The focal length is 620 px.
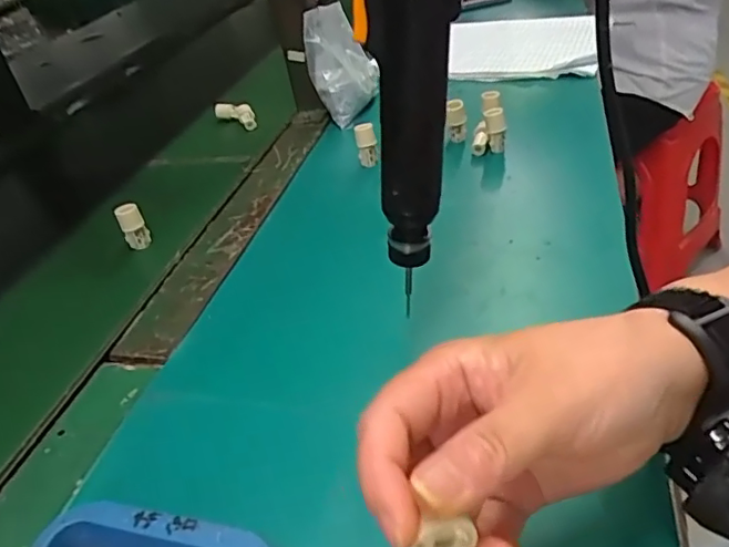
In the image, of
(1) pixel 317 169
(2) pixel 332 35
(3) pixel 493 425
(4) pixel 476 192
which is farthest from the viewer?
(2) pixel 332 35

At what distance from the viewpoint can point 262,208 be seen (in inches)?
22.24

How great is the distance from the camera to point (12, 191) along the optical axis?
0.741 m

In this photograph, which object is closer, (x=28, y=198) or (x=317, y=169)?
(x=317, y=169)

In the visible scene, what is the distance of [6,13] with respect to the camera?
210.7cm

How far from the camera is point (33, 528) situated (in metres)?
0.321

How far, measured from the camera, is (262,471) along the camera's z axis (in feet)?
1.216

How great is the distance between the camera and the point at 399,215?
33.2cm

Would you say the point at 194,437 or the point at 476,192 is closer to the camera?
the point at 194,437

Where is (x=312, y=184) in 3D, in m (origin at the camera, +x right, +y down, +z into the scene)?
(-0.050, -0.086, 0.598)

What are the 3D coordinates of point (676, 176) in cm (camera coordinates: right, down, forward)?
(68.0, -21.1, 134.7)

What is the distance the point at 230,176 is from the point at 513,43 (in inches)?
16.67

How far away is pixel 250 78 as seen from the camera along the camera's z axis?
871 mm

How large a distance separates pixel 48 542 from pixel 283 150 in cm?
45.9

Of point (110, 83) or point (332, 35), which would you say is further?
point (110, 83)

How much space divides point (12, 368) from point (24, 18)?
2100mm

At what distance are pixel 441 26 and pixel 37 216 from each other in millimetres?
649

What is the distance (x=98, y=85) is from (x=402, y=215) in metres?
0.866

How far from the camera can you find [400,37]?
0.288 m

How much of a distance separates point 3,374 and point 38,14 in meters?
2.175

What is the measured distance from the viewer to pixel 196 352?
1.359 ft

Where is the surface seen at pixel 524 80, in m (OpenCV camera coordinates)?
(0.193, -0.232, 0.743)

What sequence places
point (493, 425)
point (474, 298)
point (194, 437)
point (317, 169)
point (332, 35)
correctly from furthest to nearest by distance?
1. point (332, 35)
2. point (317, 169)
3. point (474, 298)
4. point (194, 437)
5. point (493, 425)
